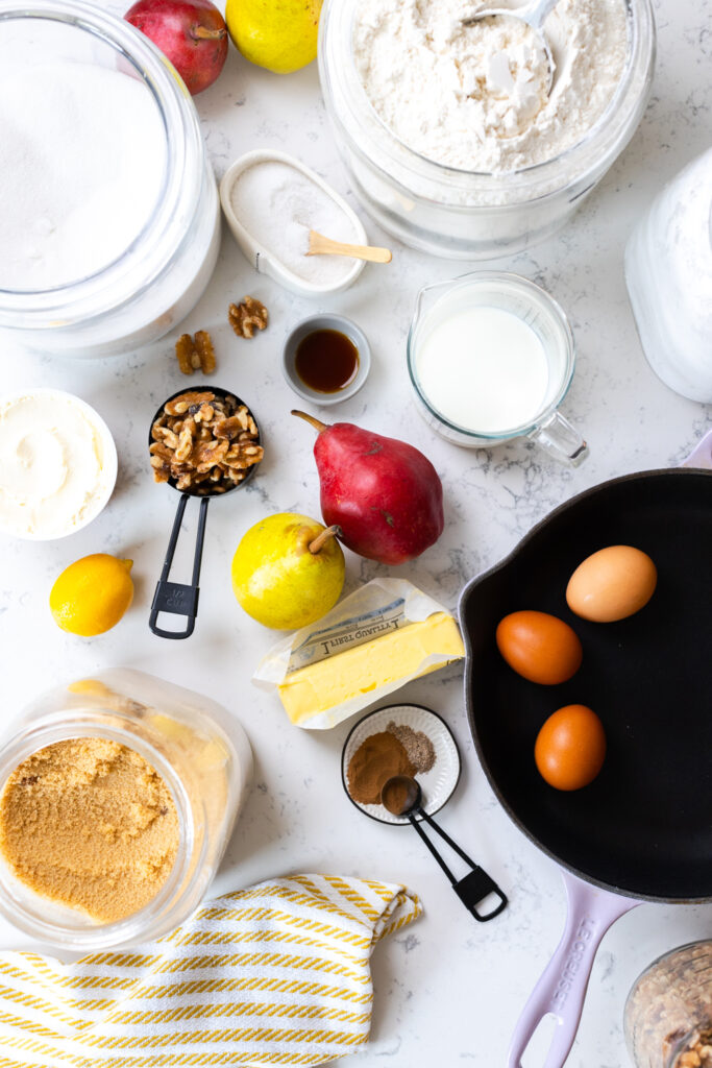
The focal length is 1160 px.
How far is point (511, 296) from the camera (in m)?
0.72
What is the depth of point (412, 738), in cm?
74.0
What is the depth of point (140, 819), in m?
0.65
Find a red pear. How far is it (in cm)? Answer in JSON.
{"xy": [376, 491], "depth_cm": 68.2}
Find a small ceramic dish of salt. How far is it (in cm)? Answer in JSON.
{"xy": [288, 221], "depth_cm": 72.5}
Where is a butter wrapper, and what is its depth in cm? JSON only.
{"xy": [359, 654], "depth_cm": 71.6}
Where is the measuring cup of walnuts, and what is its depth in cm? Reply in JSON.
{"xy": [202, 469], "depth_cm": 71.2}
